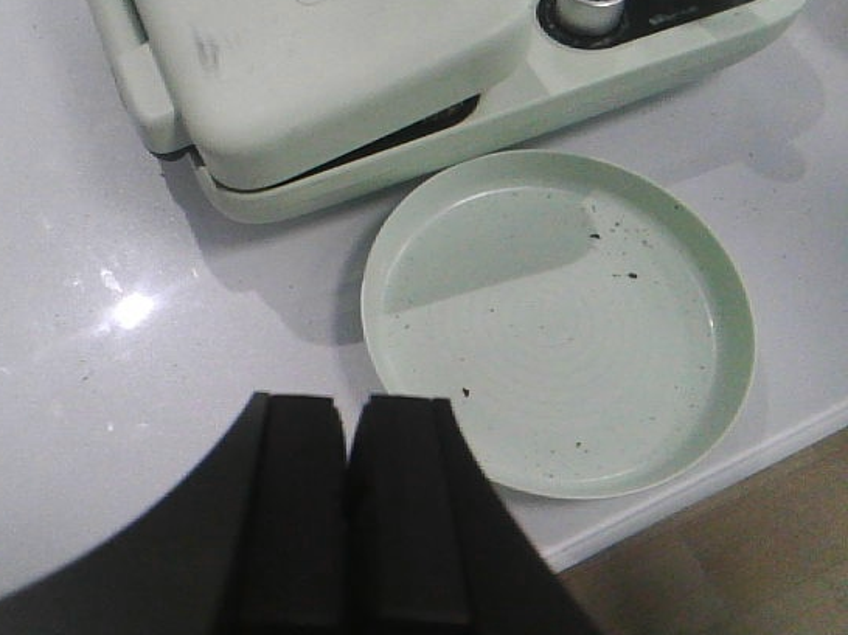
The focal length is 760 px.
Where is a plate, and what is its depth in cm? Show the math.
Pixel: (545, 292)
Opposite edges: (415, 193), (710, 447)
Size in the image = sqrt((710 - 415)^2 + (447 - 193)^2) = 389 px
Physical size ≈ 18.5 cm
Depth = focal length * physical size / size in the image = 760 * 18.5 / 389 = 36.1 cm
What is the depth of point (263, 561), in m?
0.081
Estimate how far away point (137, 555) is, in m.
0.076
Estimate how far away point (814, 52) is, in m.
0.479
